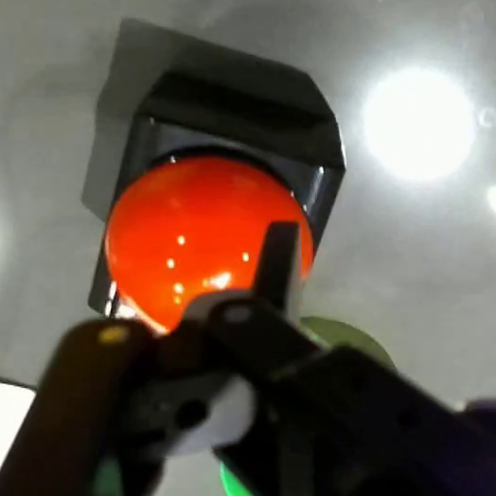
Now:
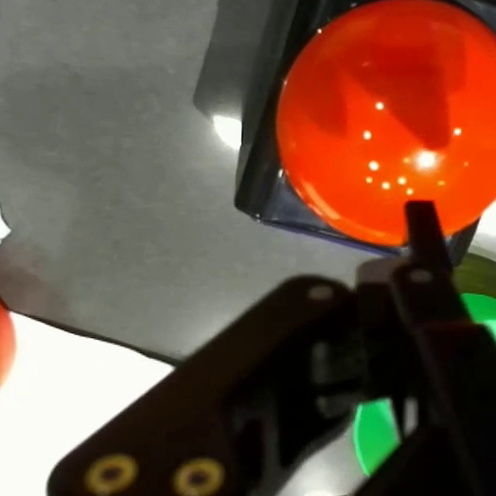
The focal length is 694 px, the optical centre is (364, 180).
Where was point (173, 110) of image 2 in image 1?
[65, 207]
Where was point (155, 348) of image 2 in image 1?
hidden
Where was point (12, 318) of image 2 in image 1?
out of view
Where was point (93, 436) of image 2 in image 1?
on the gripper
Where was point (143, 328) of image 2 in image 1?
hidden
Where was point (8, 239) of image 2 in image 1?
out of view
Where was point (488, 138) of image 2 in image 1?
hidden
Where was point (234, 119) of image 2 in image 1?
hidden
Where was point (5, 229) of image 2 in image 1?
out of view
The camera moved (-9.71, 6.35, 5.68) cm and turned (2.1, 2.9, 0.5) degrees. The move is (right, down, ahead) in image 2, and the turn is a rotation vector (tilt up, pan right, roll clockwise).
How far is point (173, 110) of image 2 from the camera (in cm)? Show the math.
Match in image 1: (65, 207)
Lens distortion: small
With the camera's turn undone = (65, 207) rotated by (-2.1, -2.9, -0.5) degrees = (22, 236)
Disparity in x = 22 − 173 = -151 px
Pixels from centre = 22 − 364 = -342 px
Depth = (focal length × move right − pixels from centre × move ahead) ÷ disparity = (694 × (-9.71) − (-342) × 5.68) ÷ (-151) = (-6738.74 − (-1942.56)) ÷ (-151) = -4796.18 ÷ (-151) = 31.8 cm
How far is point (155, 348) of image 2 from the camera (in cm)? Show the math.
Match in image 1: hidden, so can't triangulate
Estimated depth ≈ 36.4 cm
